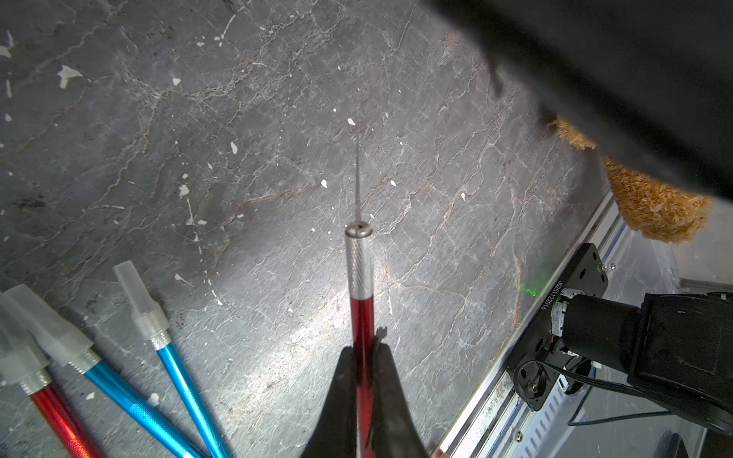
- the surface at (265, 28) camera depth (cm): 17.0
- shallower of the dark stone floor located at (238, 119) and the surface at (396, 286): dark stone floor located at (238, 119)
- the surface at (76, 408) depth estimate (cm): 13.1
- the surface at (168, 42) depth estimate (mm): 148
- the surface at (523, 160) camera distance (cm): 28.3
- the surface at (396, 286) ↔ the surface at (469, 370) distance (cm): 11.8
